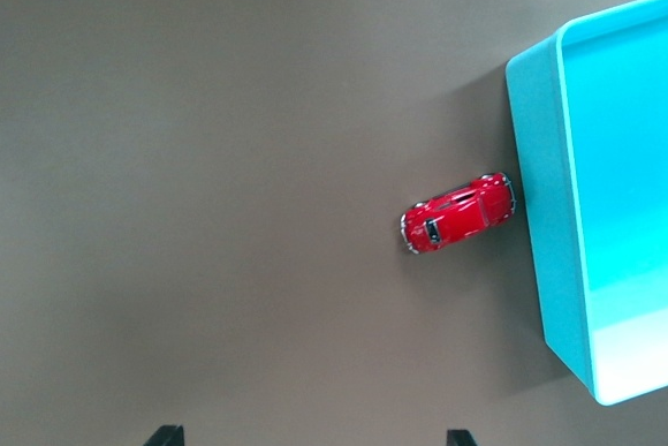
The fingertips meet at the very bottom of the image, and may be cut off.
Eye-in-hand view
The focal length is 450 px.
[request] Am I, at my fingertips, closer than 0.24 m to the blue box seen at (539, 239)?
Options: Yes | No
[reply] No
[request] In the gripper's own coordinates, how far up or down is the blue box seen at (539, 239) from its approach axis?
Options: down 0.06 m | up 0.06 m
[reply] up 0.06 m
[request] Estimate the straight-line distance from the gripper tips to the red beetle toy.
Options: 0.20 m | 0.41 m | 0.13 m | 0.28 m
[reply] 0.28 m
